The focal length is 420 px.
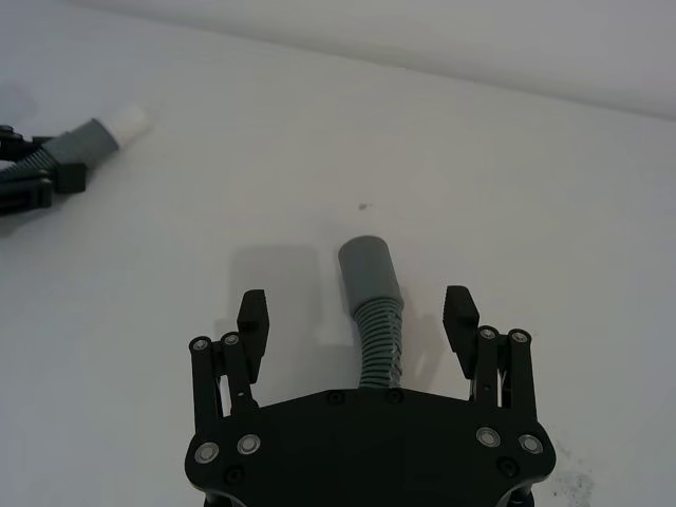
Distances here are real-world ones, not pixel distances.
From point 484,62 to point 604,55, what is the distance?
10.8 cm

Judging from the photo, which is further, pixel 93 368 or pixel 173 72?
pixel 173 72

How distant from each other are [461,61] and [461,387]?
34.9 centimetres

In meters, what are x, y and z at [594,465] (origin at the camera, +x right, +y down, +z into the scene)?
(0.126, 0.105, 0.204)

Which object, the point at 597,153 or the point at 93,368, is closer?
the point at 93,368

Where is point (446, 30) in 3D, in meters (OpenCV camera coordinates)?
(0.107, -0.225, 0.414)

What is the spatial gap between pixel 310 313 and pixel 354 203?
0.091 meters

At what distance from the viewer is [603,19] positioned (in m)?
0.367

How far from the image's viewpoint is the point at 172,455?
0.688 feet

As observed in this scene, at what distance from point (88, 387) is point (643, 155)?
1.400 feet

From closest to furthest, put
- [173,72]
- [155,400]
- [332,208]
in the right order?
1. [155,400]
2. [332,208]
3. [173,72]

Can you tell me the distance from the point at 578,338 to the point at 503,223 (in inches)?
3.57

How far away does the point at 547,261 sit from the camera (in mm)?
271

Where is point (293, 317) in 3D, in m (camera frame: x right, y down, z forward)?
(-0.028, 0.038, 0.248)

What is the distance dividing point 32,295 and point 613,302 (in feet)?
1.177

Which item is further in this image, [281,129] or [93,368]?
[281,129]

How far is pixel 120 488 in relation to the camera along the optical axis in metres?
0.202

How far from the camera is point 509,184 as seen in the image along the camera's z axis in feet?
1.021

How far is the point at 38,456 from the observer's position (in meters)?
0.209

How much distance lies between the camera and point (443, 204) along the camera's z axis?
301mm

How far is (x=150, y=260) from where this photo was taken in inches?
10.65

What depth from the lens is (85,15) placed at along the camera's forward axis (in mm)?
465

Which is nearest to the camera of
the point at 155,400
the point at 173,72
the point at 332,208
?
the point at 155,400
